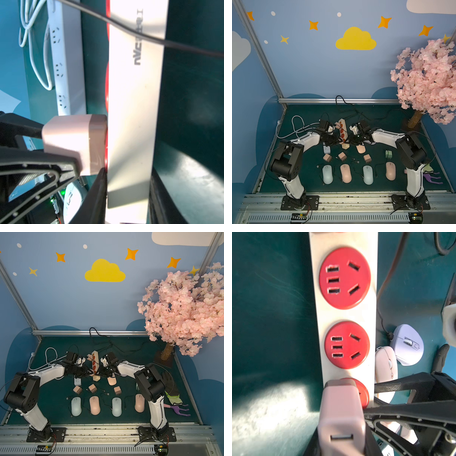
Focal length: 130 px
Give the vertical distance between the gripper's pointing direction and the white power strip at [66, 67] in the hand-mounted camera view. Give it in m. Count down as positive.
-0.059

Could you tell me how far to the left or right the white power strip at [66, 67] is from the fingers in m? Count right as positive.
-0.074

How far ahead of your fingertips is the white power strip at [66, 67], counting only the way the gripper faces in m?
0.096

